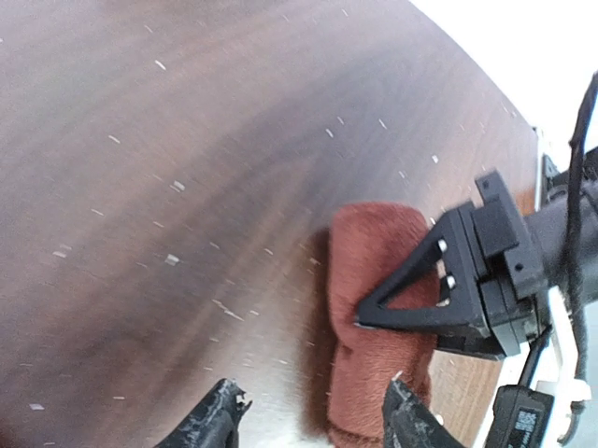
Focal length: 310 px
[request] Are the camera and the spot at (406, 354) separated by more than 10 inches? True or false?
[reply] False.
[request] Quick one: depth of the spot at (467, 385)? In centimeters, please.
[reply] That's 22.6 centimeters.
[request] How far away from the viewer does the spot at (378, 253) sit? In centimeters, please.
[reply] About 18.2 centimeters.
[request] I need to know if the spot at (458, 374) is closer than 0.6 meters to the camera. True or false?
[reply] True.
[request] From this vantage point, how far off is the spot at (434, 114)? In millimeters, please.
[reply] It's 334 millimeters away.
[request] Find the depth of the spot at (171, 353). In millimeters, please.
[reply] Estimated at 153 millimeters.
